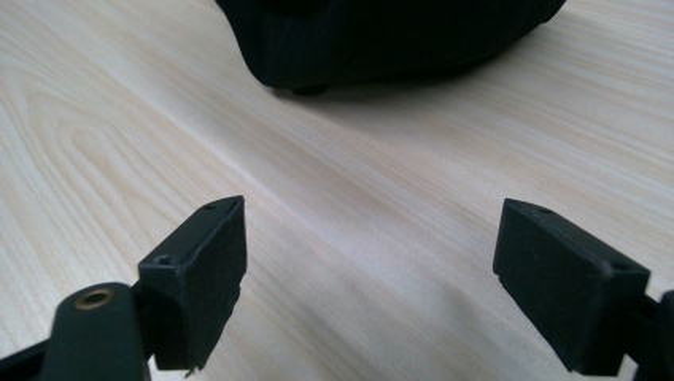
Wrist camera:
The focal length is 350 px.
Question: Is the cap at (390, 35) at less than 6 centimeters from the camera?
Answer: No.

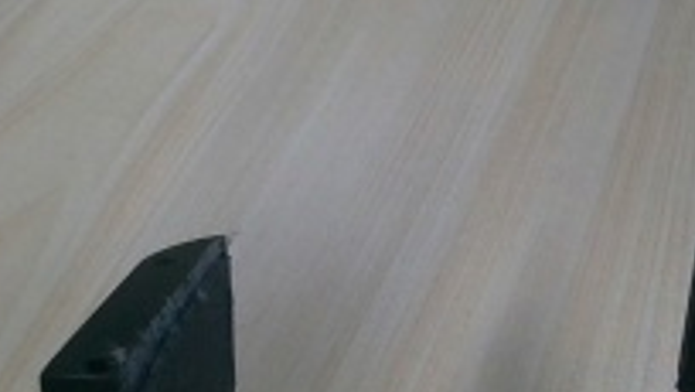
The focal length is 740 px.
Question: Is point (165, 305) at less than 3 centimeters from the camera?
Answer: No.

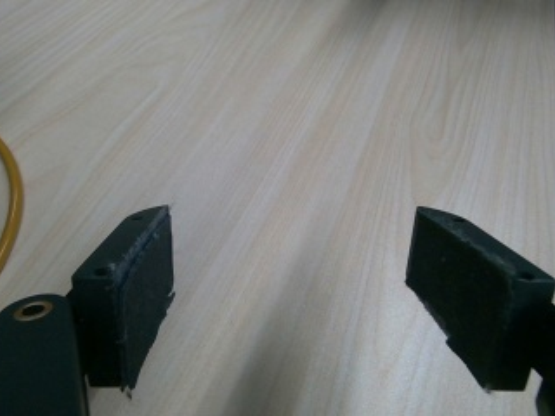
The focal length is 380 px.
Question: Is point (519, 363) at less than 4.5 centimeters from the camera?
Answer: No.

